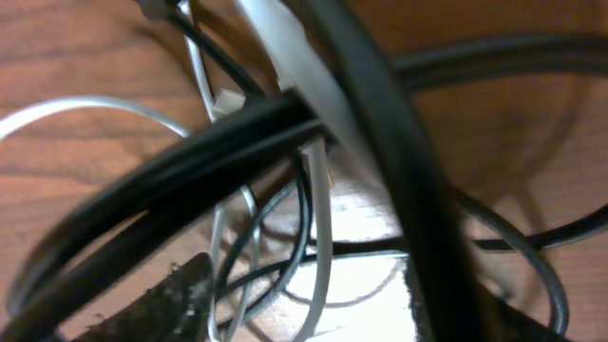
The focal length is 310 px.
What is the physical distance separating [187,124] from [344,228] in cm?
7.2

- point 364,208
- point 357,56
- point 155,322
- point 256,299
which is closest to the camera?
point 155,322

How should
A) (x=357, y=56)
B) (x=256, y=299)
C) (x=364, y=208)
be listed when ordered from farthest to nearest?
(x=256, y=299) → (x=364, y=208) → (x=357, y=56)

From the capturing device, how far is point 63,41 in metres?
0.115

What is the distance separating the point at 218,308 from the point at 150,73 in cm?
10.4

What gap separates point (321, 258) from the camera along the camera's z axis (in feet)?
0.399

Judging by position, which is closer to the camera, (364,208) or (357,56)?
(357,56)

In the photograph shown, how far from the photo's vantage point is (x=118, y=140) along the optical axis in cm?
12.5

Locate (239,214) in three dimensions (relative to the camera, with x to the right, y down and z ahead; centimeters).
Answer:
(-2.5, 1.8, 12.5)

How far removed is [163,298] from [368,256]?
7.8cm

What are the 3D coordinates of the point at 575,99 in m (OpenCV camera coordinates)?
(0.083, -0.021, 0.092)

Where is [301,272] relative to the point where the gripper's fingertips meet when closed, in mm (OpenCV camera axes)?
(0, 8, 34)

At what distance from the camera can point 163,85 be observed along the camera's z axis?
0.373 ft

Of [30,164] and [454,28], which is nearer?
[454,28]

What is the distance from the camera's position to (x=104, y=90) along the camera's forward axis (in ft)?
0.390

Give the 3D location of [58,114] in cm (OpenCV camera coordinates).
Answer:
(-10.0, -2.3, 12.6)

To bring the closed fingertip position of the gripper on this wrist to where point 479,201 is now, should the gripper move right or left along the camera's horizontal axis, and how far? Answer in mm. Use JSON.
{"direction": "right", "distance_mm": 62}

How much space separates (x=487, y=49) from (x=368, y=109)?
0.041 metres

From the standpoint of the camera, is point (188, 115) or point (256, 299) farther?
point (256, 299)

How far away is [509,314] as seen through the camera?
2.38 inches

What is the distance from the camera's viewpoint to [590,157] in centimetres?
9.6

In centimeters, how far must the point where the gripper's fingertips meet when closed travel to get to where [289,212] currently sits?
3.2

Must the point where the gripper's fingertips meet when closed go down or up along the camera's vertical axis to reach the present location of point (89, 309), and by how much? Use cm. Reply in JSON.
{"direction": "down", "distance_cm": 3.8}

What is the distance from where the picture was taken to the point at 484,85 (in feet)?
0.311

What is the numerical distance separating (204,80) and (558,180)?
0.124 metres

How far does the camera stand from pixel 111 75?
0.382 ft

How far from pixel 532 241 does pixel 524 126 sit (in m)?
0.041
